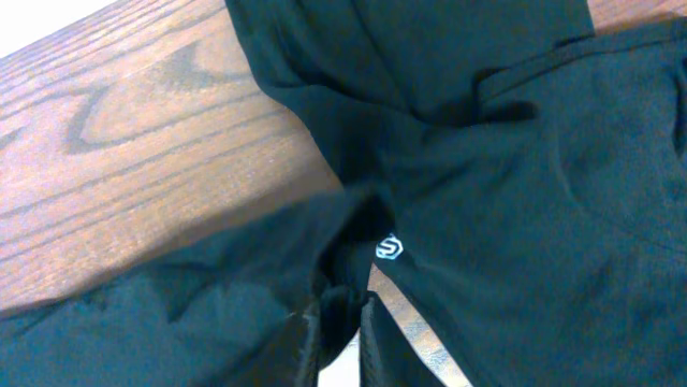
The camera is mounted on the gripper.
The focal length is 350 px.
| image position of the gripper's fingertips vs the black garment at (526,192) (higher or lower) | lower |
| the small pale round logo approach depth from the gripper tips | 104 millimeters |
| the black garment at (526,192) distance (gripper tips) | 145 millimeters |
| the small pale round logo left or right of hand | right |
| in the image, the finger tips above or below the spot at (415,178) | below |
